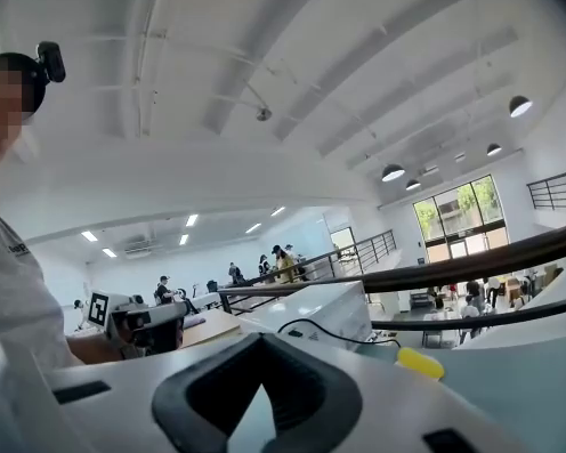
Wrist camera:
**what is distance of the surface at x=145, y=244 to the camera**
Roughly 478.8cm from the viewpoint.

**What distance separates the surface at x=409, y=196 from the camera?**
It's 591.6cm away.

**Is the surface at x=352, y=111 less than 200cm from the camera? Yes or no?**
no

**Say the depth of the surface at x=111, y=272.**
Roughly 398.0cm from the viewpoint.

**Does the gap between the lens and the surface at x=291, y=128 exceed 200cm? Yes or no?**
yes

